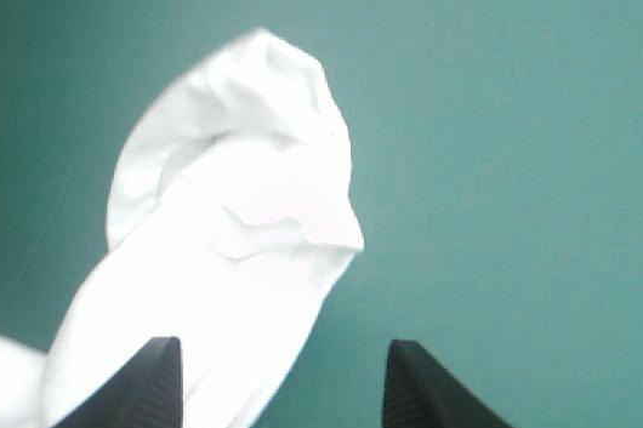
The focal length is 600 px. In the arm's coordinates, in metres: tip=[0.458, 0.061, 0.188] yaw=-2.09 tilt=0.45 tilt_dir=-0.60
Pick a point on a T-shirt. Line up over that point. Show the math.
T-shirt: at (242, 204)
Going straight down, the gripper lands at: (270, 335)
Gap right in the picture ~ -0.012 m
Gap up in the picture ~ 0.046 m
Picture right, in the arm's axes = (cos(yaw), sin(yaw)) = (cos(-2.09), sin(-2.09)) = (-0.496, -0.868)
Picture up, in the arm's axes = (-sin(yaw), cos(yaw)) = (0.868, -0.496)
Move = gap right * picture right + gap up * picture up = -0.012 * (-0.496, -0.868) + 0.046 * (0.868, -0.496) = (0.046, -0.012) m
Goal = tip + move = (0.458, 0.061) + (0.046, -0.012) = (0.504, 0.049) m
Length of the move = sqrt(0.046**2 + (-0.012)**2) = 0.048 m
Lined up to begin with (within 0.02 m)? 0.048 >= 0.02, so no
